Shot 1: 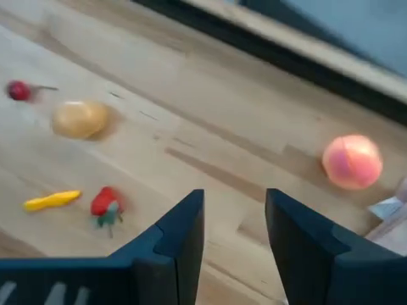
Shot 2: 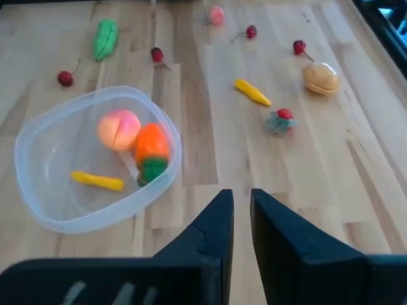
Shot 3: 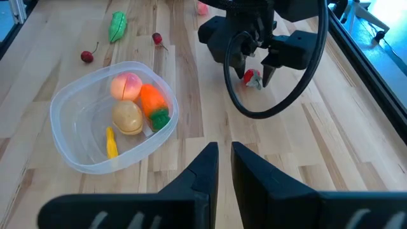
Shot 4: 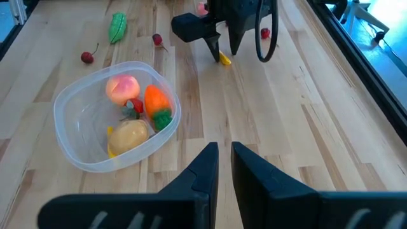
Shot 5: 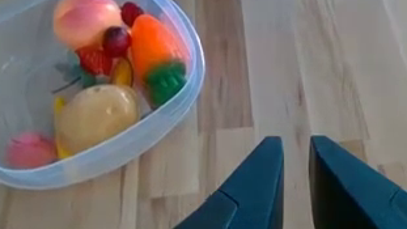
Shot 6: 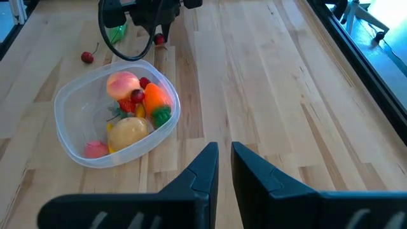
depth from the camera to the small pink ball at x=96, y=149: 29 centimeters.
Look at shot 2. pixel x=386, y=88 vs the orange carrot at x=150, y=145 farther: Pixel x=386, y=88.
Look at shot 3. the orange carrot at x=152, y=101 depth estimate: 32 centimeters.
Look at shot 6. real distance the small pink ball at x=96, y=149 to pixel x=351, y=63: 51 centimeters.
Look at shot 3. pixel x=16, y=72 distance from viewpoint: 41 centimeters.
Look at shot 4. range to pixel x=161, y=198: 4 centimeters.
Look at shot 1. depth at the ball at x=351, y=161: 25 centimeters.
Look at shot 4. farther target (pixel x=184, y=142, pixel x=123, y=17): Pixel x=123, y=17.
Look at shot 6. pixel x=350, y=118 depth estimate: 35 centimeters.
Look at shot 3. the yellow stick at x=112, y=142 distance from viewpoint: 31 centimeters.
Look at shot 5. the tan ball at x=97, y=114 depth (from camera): 30 centimeters.
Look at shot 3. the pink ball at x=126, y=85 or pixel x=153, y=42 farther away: Pixel x=153, y=42.
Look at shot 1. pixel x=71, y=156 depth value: 34 centimeters.
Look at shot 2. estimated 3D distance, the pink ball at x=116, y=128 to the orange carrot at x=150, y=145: 5 centimeters.
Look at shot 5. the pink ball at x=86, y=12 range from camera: 34 centimeters.
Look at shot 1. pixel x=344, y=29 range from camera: 29 centimeters.
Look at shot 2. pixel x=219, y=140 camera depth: 37 centimeters.
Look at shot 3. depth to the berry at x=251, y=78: 38 centimeters.
